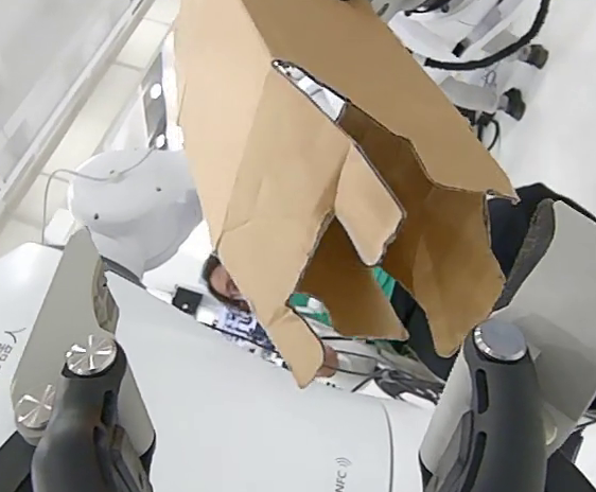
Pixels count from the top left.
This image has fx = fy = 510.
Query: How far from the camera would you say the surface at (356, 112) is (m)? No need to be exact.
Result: 0.15 meters
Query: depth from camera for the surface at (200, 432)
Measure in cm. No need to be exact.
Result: 41 centimeters
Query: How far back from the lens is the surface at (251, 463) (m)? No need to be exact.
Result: 0.41 meters
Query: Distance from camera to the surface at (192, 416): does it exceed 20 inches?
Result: no
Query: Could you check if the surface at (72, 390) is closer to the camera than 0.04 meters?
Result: no
